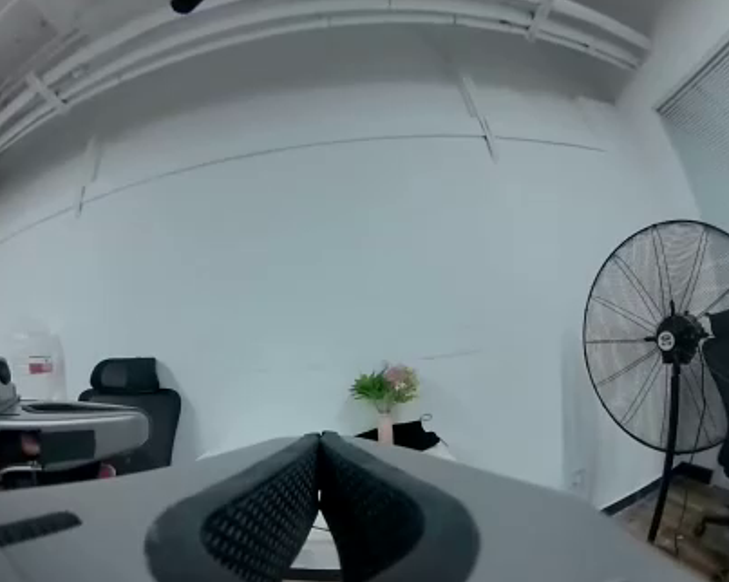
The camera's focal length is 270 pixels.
For this image, determine the depth of the point at (328, 286). (in cm) Its depth is about 113.0 centimetres.
Looking at this photo, what's the depth of the point at (71, 259) (cm)? 107.1 centimetres, roughly.
How far does the point at (85, 264) lie from the point of view of this shot (cm)? It's roughly 107.3 centimetres from the lens.
What's farther from the viewpoint: the point at (567, 201) or the point at (404, 338)? The point at (567, 201) is further.
